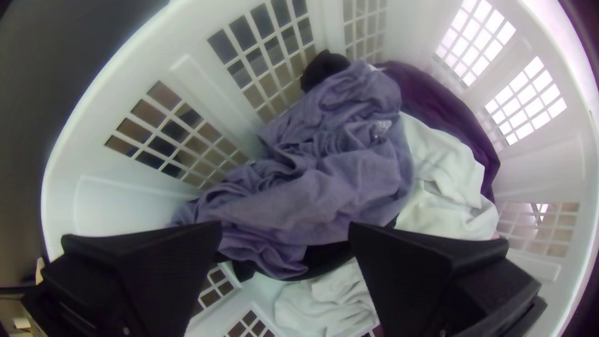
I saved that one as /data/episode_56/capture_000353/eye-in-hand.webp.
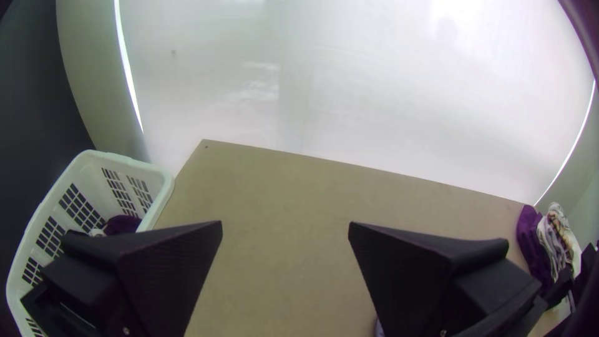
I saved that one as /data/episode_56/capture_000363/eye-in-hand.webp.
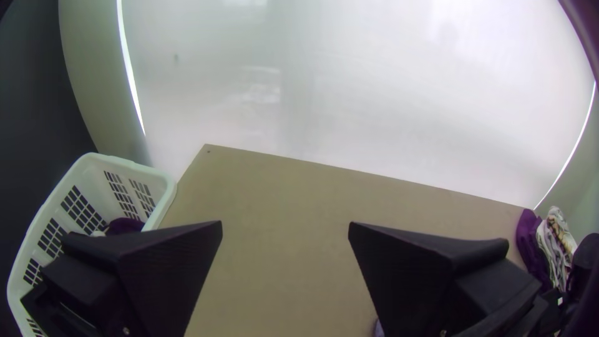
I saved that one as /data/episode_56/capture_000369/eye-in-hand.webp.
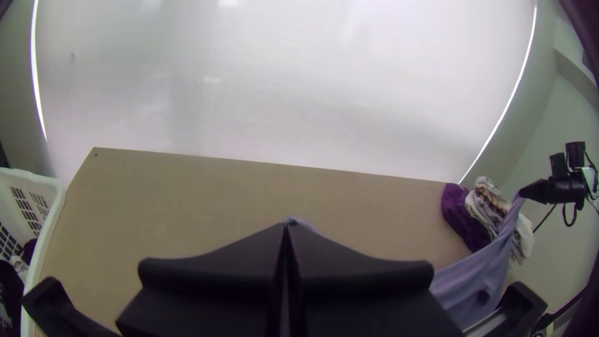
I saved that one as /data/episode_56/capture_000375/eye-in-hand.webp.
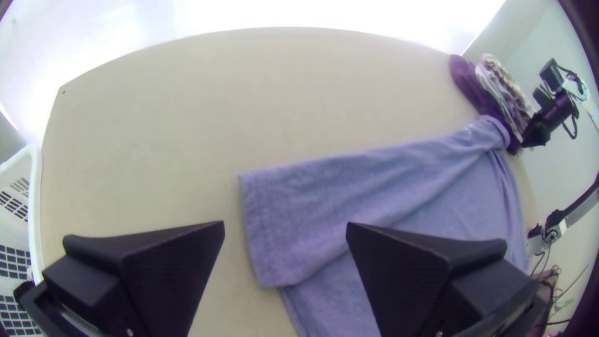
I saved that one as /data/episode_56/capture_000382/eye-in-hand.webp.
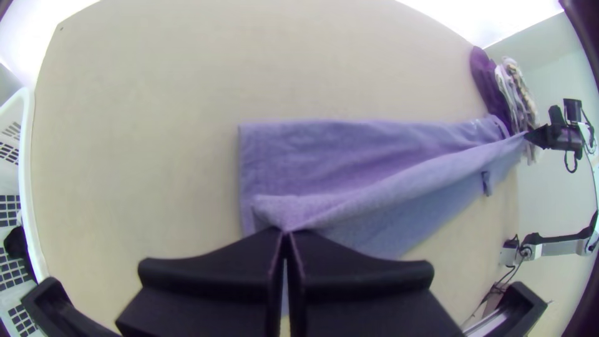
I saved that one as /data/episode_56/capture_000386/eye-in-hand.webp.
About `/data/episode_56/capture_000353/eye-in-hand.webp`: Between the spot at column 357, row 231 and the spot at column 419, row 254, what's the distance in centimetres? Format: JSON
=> {"answer_cm": 4.6}
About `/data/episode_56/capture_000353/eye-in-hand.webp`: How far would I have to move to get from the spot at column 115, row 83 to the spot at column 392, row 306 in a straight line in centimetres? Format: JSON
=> {"answer_cm": 20.7}
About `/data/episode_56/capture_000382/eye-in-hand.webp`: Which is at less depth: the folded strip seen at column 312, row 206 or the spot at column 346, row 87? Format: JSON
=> {"answer": "folded strip seen at column 312, row 206"}
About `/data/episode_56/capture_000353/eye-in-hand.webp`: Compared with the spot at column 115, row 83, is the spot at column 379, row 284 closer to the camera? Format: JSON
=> {"answer": true}
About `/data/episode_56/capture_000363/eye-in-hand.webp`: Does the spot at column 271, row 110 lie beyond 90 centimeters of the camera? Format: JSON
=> {"answer": false}
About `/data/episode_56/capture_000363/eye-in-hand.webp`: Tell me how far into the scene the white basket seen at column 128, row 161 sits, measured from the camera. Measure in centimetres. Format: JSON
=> {"answer_cm": 40.3}
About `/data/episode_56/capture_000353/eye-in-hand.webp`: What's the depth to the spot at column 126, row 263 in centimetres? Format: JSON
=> {"answer_cm": 4.1}
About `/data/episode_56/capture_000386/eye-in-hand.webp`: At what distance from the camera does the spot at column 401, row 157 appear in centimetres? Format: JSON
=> {"answer_cm": 21.7}
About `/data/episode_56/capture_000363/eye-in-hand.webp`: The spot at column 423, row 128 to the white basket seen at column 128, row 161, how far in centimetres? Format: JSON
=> {"answer_cm": 73.0}
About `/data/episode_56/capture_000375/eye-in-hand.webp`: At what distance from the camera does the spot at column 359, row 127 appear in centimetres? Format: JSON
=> {"answer_cm": 56.9}
